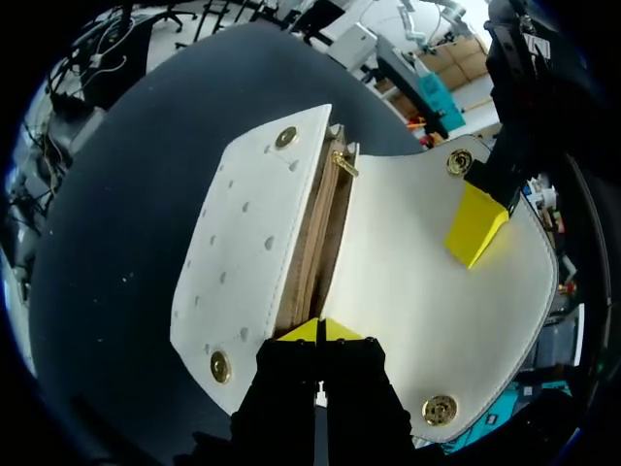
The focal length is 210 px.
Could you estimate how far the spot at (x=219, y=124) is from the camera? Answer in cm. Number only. 20.8
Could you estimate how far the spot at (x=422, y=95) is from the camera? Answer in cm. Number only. 91.2
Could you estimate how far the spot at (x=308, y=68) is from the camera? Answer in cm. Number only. 33.4
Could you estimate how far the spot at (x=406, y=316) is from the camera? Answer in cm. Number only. 10.7
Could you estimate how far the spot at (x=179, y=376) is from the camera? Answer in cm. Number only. 13.5
